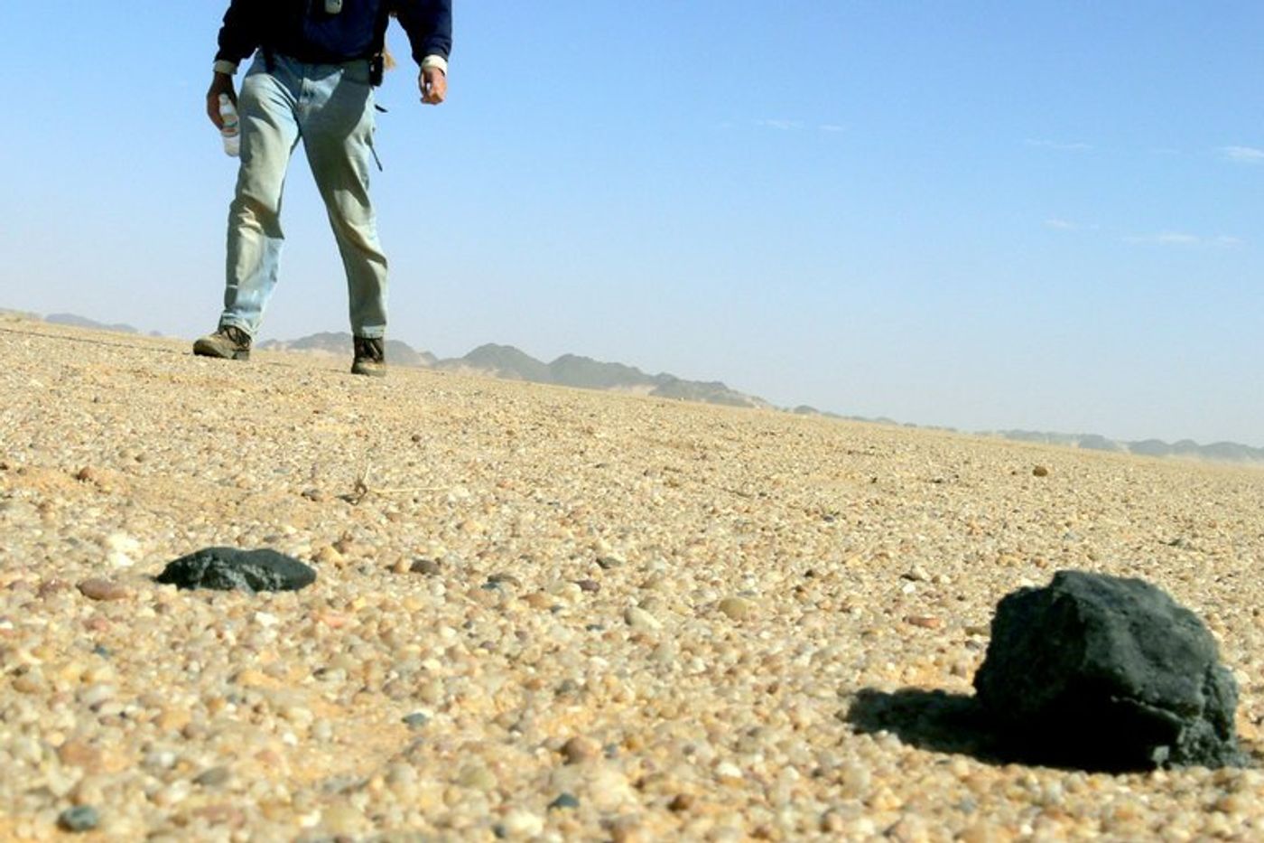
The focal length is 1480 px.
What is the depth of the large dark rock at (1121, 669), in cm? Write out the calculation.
Endpoints: (973, 681), (1237, 681)
Physical size ≈ 37.3 cm
Apparent size = 1237 − 973 = 264 px
Distance from the camera = focal length × physical size / apparent size = 1480 × 37.3 / 264 = 209.1 cm
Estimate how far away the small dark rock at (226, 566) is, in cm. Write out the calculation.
Endpoints: (164, 566), (316, 573)
Physical size ≈ 25.9 cm
Apparent size = √((316 − 164)² + (573 − 566)²) = 152 px
Distance from the camera = focal length × physical size / apparent size = 1480 × 25.9 / 152 = 252.2 cm
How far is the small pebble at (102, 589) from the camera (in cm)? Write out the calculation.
Endpoints: (78, 589), (126, 589)
Physical size ≈ 7.8 cm
Apparent size = 126 − 78 = 48 px
Distance from the camera = focal length × physical size / apparent size = 1480 × 7.8 / 48 = 240.5 cm
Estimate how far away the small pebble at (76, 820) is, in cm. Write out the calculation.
Endpoints: (57, 819), (100, 819)
Physical size ≈ 4.6 cm
Apparent size = 100 − 57 = 43 px
Distance from the camera = focal length × physical size / apparent size = 1480 × 4.6 / 43 = 158.3 cm
